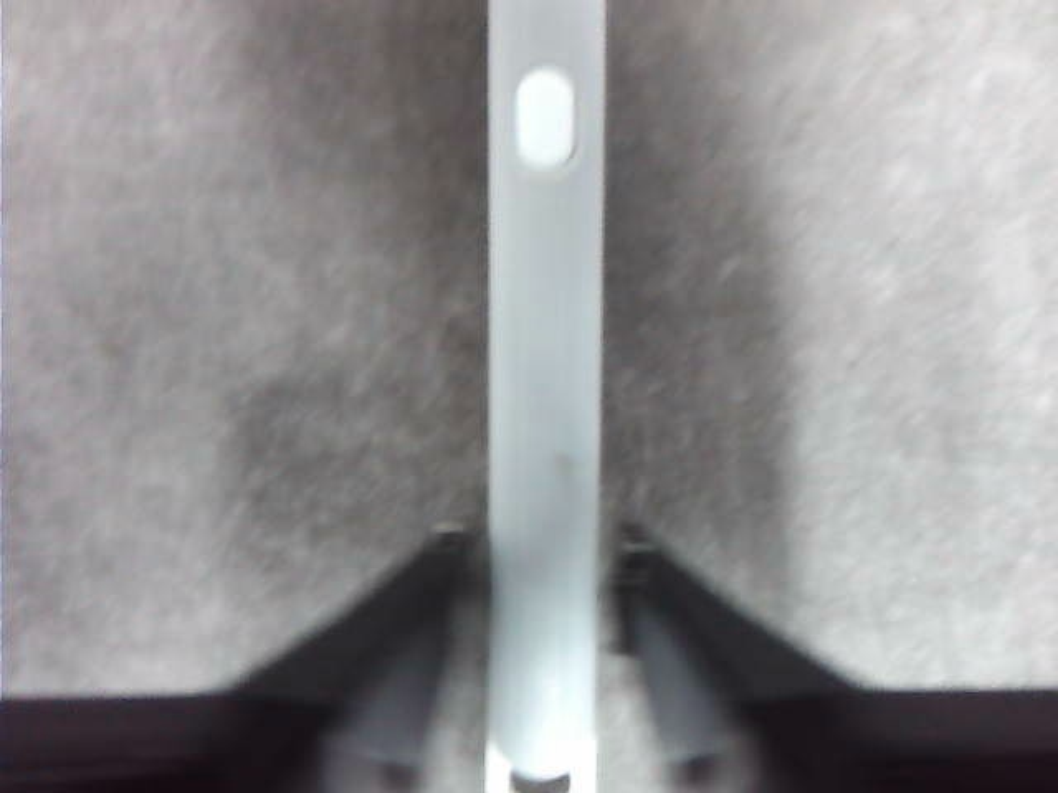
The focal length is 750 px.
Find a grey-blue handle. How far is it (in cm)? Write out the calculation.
Location: (546, 413)
Endpoints: (488, 396), (600, 396)
Apparent span = 600 − 488 = 112 px
True span ≈ 1.9 cm
Distance from the camera = focal length × true span ÷ apparent span = 750 × 1.9 ÷ 112 = 12.7 cm
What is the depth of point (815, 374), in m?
0.14
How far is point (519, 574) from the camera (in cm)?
12.1
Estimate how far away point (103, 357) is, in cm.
13.1
